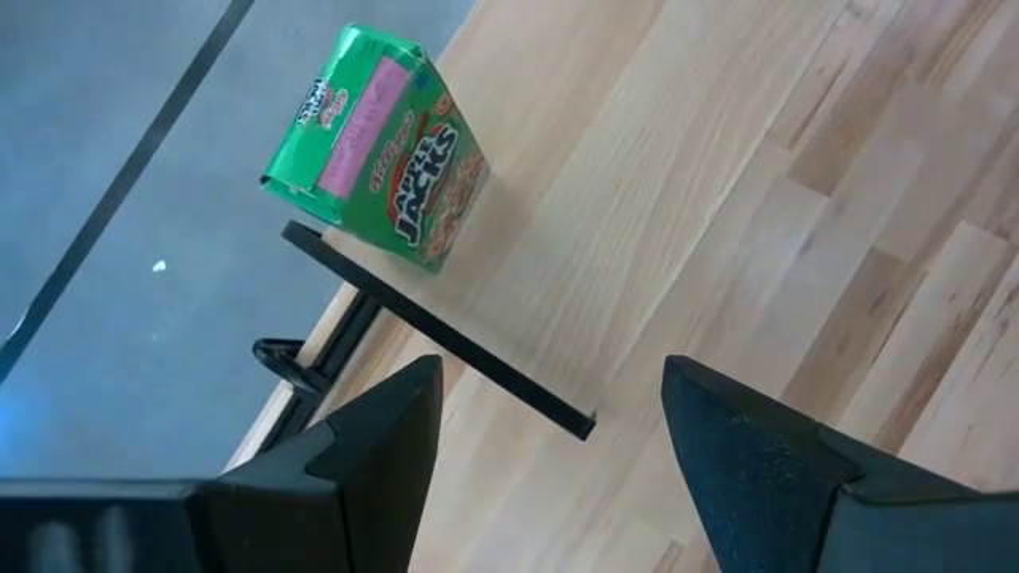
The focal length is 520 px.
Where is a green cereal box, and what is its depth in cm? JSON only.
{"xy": [376, 166], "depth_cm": 20.1}
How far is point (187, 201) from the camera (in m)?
1.562
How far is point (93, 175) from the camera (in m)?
1.640
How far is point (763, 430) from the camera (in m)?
0.072
